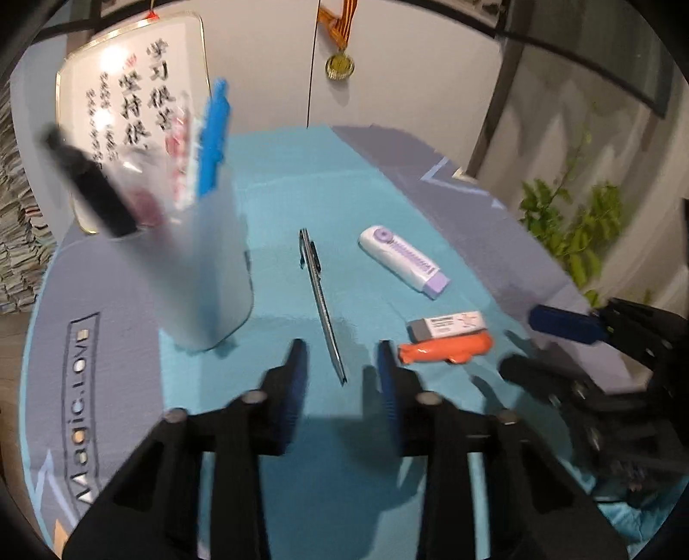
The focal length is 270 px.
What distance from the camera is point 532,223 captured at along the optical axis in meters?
0.423

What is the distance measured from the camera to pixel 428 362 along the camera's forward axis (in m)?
0.156

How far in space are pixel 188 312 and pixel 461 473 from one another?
13.1 centimetres

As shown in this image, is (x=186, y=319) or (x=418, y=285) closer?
(x=186, y=319)

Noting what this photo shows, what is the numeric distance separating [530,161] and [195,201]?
873mm

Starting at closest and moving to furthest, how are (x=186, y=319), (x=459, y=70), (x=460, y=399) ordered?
(x=186, y=319)
(x=460, y=399)
(x=459, y=70)

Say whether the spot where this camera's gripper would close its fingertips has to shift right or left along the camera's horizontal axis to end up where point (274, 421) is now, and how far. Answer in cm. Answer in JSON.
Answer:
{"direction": "left", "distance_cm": 2.1}

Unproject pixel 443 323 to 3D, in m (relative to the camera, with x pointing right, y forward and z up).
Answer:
(0.065, 0.166, -0.028)

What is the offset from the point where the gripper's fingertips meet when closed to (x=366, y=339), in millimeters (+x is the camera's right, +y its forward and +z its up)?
(13, 33, -2)

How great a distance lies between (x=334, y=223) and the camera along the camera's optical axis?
0.233 m

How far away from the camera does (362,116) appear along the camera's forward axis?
55.8cm

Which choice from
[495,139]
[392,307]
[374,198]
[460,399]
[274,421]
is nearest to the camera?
[274,421]

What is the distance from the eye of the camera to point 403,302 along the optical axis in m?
0.186

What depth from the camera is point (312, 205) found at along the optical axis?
0.813 ft

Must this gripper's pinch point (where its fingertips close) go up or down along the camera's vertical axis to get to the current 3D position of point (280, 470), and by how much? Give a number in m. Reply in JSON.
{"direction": "down", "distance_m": 0.061}

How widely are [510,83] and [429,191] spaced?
0.696m

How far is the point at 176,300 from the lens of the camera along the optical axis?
10.5cm

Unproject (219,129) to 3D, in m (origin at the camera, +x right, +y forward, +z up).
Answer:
(-0.058, 0.096, 0.069)

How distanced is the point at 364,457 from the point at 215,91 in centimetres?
19.5

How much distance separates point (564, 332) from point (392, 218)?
184 mm

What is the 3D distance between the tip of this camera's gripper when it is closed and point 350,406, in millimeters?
35

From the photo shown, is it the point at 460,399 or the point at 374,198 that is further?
the point at 374,198

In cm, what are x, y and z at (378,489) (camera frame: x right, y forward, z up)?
(1.7, 10.4, -10.7)

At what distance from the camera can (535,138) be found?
55.3 cm

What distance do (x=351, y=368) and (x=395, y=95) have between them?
2.120 feet

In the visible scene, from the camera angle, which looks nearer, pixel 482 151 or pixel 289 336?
pixel 289 336

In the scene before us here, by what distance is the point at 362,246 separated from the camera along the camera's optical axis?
21.8 cm
